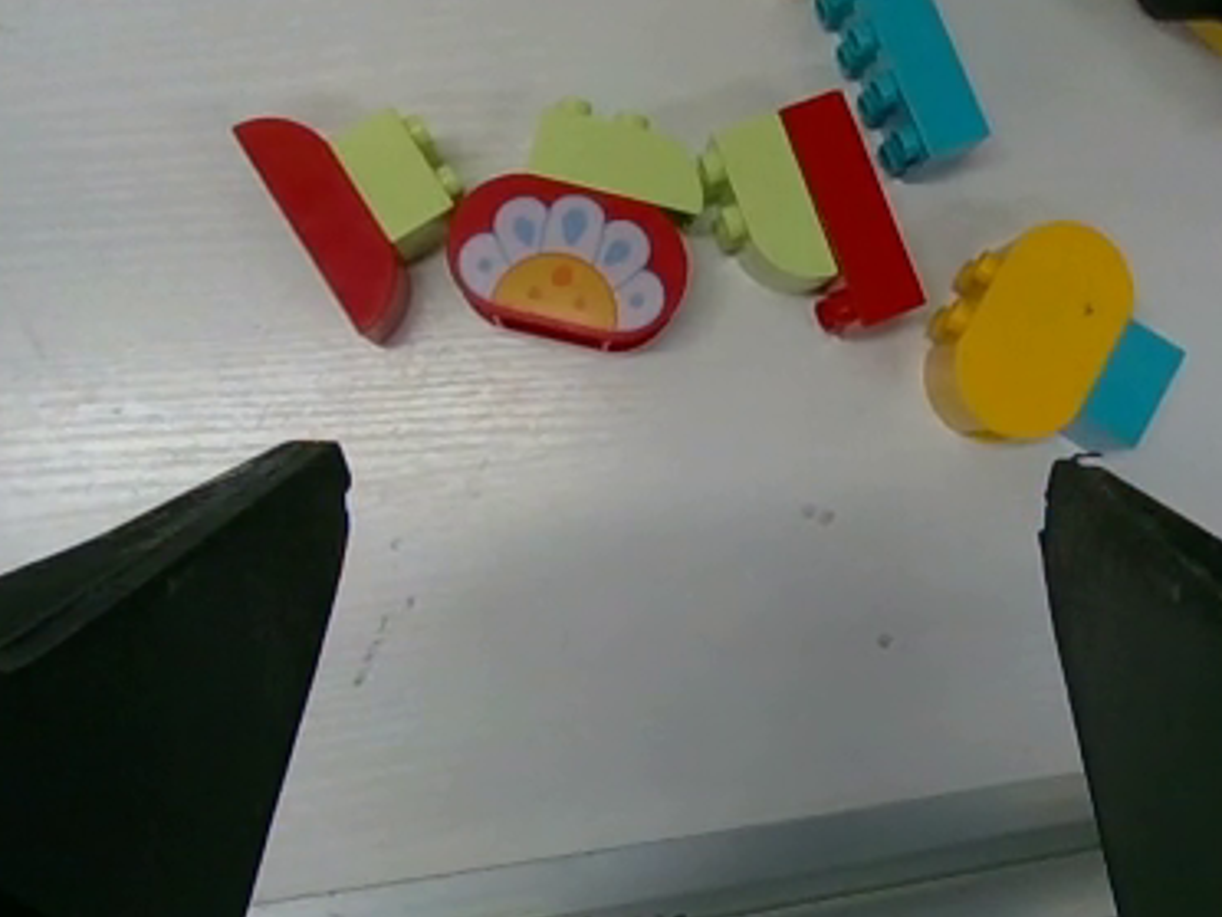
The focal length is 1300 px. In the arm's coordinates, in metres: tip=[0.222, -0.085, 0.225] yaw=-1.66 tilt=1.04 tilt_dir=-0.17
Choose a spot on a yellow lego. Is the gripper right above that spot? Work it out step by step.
Yellow lego: pixel (1026, 333)
Going straight down, the gripper lands at: (608, 512)
Gap right in the image: about 0.110 m
Gap up in the image: about 0.049 m
Image right, in the arm's axes = (cos(yaw), sin(yaw)) = (cos(-1.66), sin(-1.66)) = (-0.089, -0.996)
Image up, in the arm's axes = (-sin(yaw), cos(yaw)) = (0.996, -0.089)
Move = gap right * image right + gap up * image up = 0.110 * (-0.089, -0.996) + 0.049 * (0.996, -0.089) = (0.039, -0.114) m
Goal = tip + move = (0.222, -0.085) + (0.039, -0.114) = (0.261, -0.199) m
Length of the move = sqrt(0.039^2 + (-0.114)^2) = 0.120 m
Lined up (within 0.02 m)? 0.120 >= 0.02, so no
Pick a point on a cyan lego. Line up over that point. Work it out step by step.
Cyan lego: pixel (1138, 376)
Going straight down, the gripper lands at: (608, 512)
Gap right in the image: about 0.142 m
Gap up in the image: about 0.038 m
Image right, in the arm's axes = (cos(yaw), sin(yaw)) = (cos(-1.66), sin(-1.66)) = (-0.089, -0.996)
Image up, in the arm's axes = (-sin(yaw), cos(yaw)) = (0.996, -0.089)
Move = gap right * image right + gap up * image up = 0.142 * (-0.089, -0.996) + 0.038 * (0.996, -0.089) = (0.025, -0.145) m
Goal = tip + move = (0.222, -0.085) + (0.025, -0.145) = (0.247, -0.230) m
Length of the move = sqrt(0.025^2 + (-0.145)^2) = 0.147 m
Lined up to begin with (within 0.02 m)? 0.147 >= 0.02, so no
